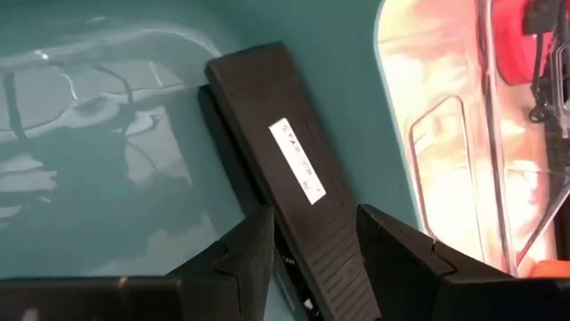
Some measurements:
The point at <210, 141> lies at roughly 5.7 inches from the camera.
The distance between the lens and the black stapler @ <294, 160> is 4.8 inches.
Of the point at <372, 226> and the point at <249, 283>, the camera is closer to the point at <249, 283>.
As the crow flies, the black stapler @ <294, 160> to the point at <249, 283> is 2.5 inches.
